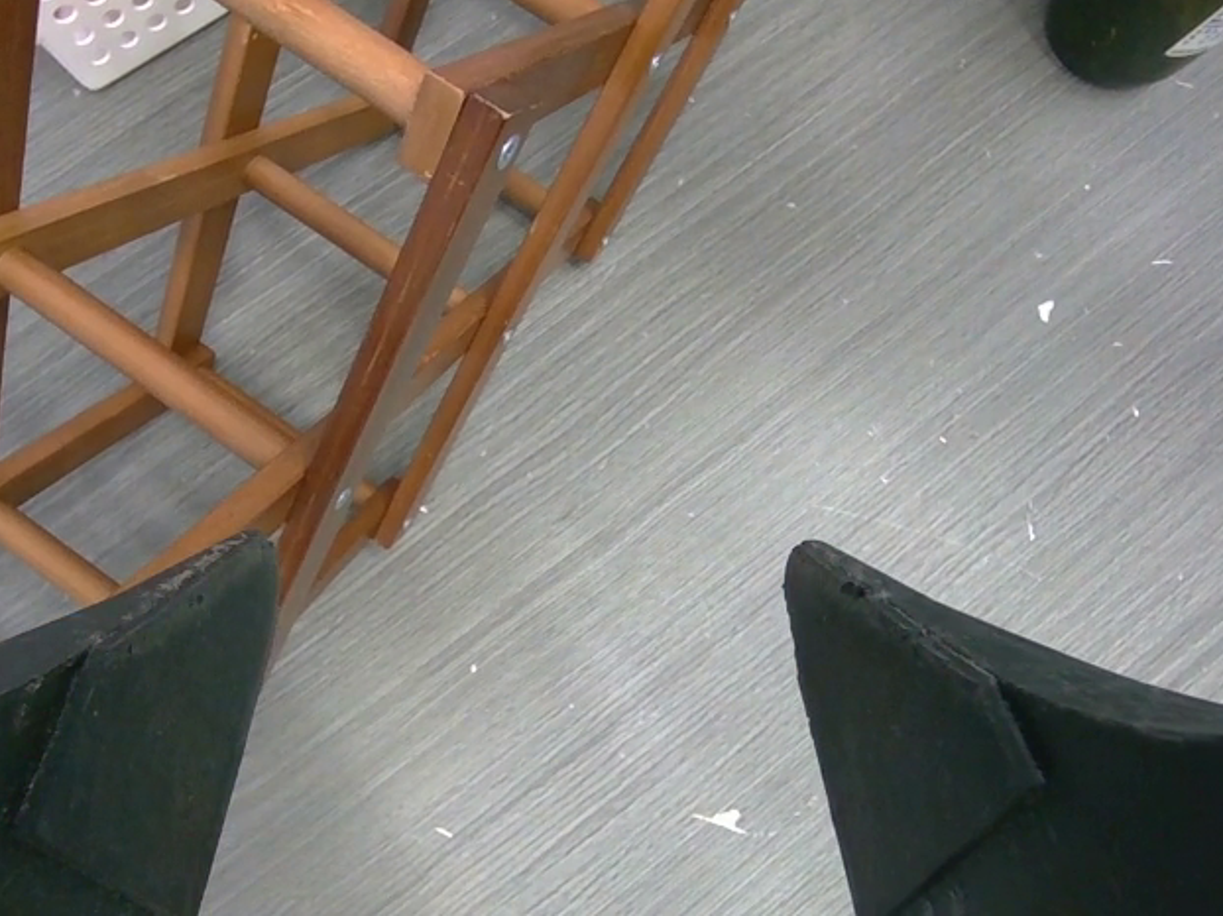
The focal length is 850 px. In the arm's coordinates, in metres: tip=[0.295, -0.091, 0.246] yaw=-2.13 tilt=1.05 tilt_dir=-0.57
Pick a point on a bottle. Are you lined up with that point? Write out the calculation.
Bottle: at (1135, 22)
Where the gripper would land, going straight down: (528, 584)
Gap right in the image ≈ 0.275 m
Gap up in the image ≈ 0.247 m
Image right, in the arm's axes = (cos(yaw), sin(yaw)) = (cos(-2.13), sin(-2.13)) = (-0.531, -0.848)
Image up, in the arm's axes = (-sin(yaw), cos(yaw)) = (0.848, -0.531)
Move = gap right × image right + gap up × image up = 0.275 × (-0.531, -0.848) + 0.247 × (0.848, -0.531) = (0.063, -0.364) m
New position = tip + move = (0.295, -0.091) + (0.063, -0.364) = (0.358, -0.455) m
Distance to move = √(0.063² + (-0.364)²) = 0.369 m
Lined up (within 0.02 m)? 0.369 ≥ 0.02, so no
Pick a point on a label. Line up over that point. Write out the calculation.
Label: at (1206, 30)
Where the gripper would land, going straight down: (528, 584)
Gap right in the image ≈ 0.293 m
Gap up in the image ≈ 0.232 m
Image right, in the arm's axes = (cos(yaw), sin(yaw)) = (cos(-2.13), sin(-2.13)) = (-0.531, -0.848)
Image up, in the arm's axes = (-sin(yaw), cos(yaw)) = (0.848, -0.531)
Move = gap right × image right + gap up × image up = 0.293 × (-0.531, -0.848) + 0.232 × (0.848, -0.531) = (0.041, -0.372) m
New position = tip + move = (0.295, -0.091) + (0.041, -0.372) = (0.336, -0.463) m
Distance to move = √(0.041² + (-0.372)²) = 0.374 m
Lined up before the move (within 0.02 m)? 0.374 ≥ 0.02, so no
